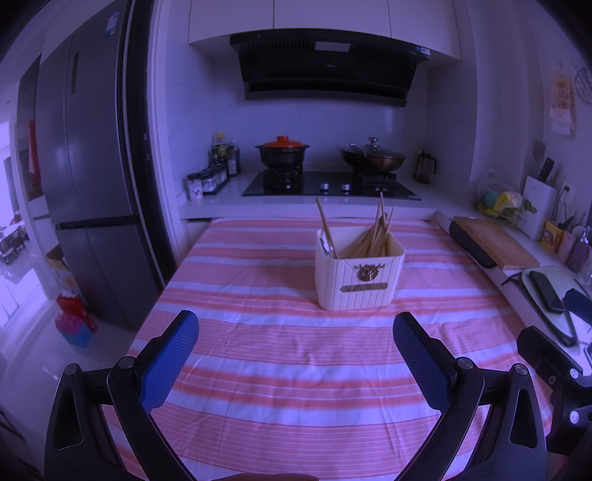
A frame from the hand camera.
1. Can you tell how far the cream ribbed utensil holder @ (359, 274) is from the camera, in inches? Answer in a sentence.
From where the picture was taken, the cream ribbed utensil holder @ (359, 274) is about 16.0 inches away.
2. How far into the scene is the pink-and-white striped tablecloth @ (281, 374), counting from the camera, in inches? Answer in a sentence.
In camera coordinates, the pink-and-white striped tablecloth @ (281, 374) has a depth of 12.8 inches.
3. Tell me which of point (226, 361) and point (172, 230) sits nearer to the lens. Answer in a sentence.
When point (226, 361) and point (172, 230) are compared by distance to the camera, the closer is point (226, 361).
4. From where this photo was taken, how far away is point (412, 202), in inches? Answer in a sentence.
Point (412, 202) appears at a camera distance of 34.1 inches.
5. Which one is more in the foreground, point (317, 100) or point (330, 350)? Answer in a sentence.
In this photo, of point (317, 100) and point (330, 350), the one closer to the camera is point (330, 350).
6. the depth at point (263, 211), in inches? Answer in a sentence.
The depth of point (263, 211) is 32.9 inches.
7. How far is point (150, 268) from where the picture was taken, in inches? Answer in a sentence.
The distance between the lens and point (150, 268) is 35.7 inches.
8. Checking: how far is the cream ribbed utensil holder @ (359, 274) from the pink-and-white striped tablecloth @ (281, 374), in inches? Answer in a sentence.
The distance of the cream ribbed utensil holder @ (359, 274) from the pink-and-white striped tablecloth @ (281, 374) is about 8.6 inches.
